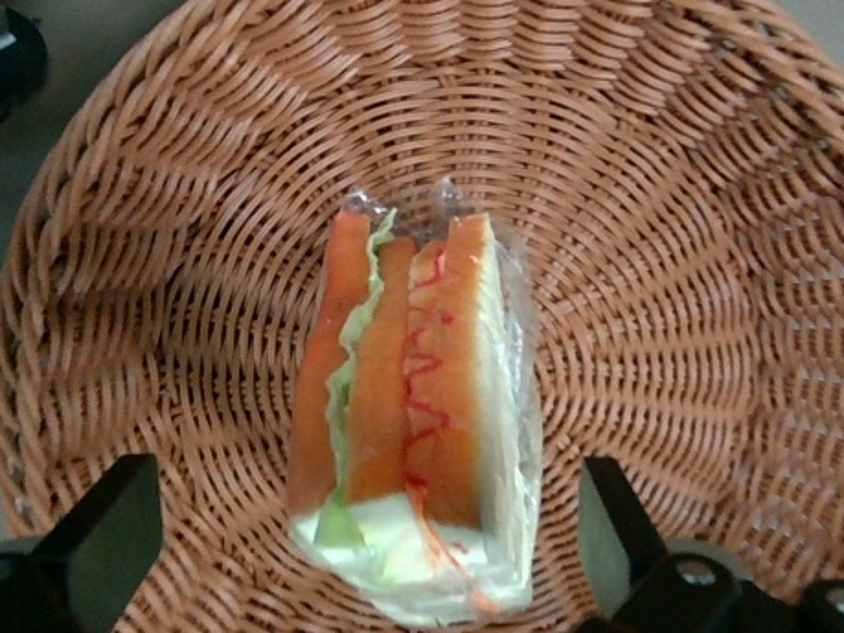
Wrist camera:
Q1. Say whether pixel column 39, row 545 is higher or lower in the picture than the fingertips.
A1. Lower.

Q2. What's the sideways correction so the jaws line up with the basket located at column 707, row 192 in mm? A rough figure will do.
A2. right: 113

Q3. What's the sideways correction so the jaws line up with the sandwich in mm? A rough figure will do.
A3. right: 9

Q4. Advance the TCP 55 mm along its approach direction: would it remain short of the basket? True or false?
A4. True.

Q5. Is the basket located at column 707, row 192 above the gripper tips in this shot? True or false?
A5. True.

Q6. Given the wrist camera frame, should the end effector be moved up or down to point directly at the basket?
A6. up

